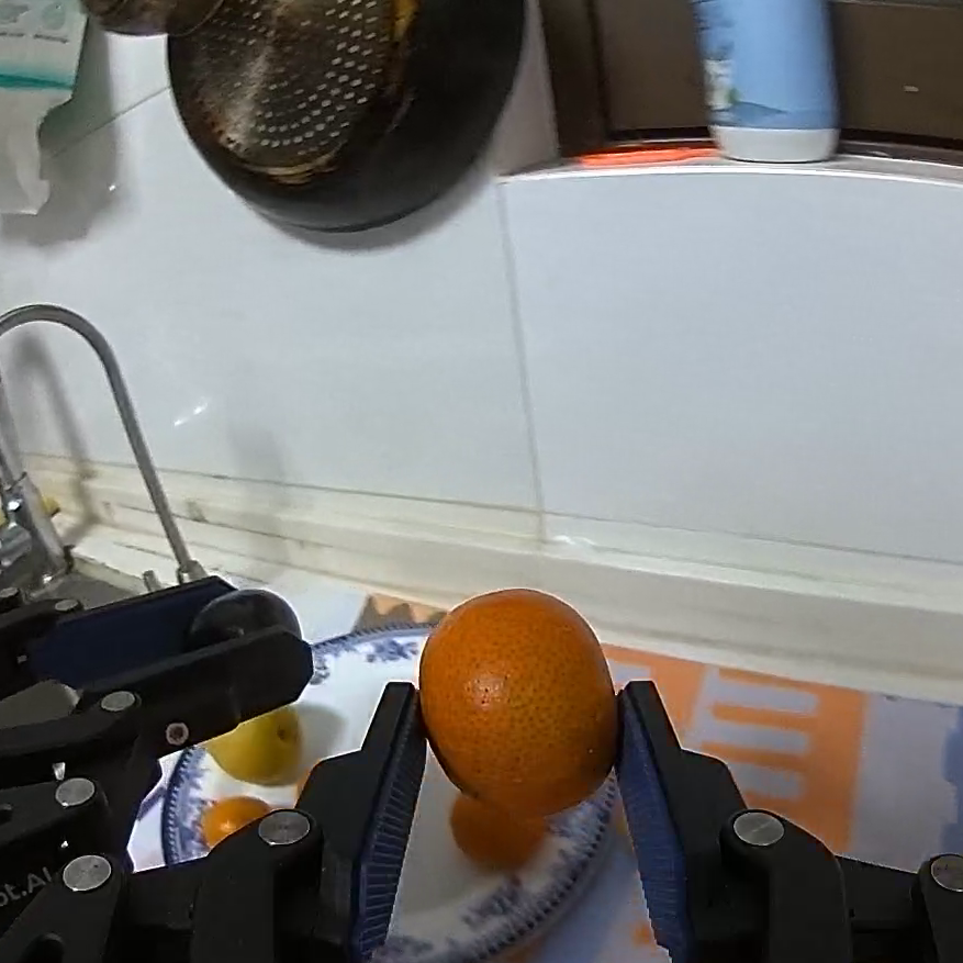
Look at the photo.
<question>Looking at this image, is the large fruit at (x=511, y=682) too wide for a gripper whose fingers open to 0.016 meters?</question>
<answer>Yes.</answer>
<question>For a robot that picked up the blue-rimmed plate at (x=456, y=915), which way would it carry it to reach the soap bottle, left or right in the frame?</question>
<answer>Right.</answer>
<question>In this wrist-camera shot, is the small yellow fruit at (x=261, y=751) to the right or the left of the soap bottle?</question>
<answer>Left.</answer>
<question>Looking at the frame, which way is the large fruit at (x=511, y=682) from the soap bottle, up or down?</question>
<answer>Down.</answer>
